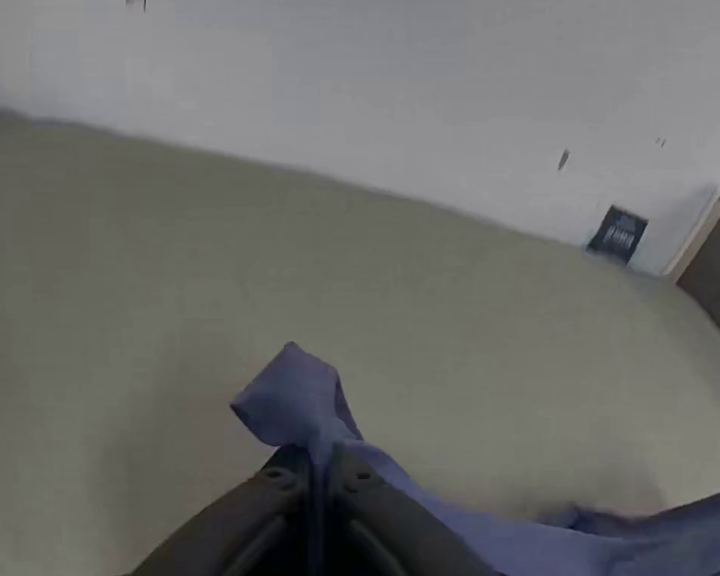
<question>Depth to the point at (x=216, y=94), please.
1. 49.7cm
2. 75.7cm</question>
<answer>2</answer>
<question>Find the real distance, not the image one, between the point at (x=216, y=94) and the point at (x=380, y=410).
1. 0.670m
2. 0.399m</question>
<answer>1</answer>
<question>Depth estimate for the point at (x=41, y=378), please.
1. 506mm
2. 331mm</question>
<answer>2</answer>
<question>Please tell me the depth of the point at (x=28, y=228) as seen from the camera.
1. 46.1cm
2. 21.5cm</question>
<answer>1</answer>
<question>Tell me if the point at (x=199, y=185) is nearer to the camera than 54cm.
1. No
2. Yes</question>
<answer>1</answer>
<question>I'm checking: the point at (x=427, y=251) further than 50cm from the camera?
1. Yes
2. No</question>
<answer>1</answer>
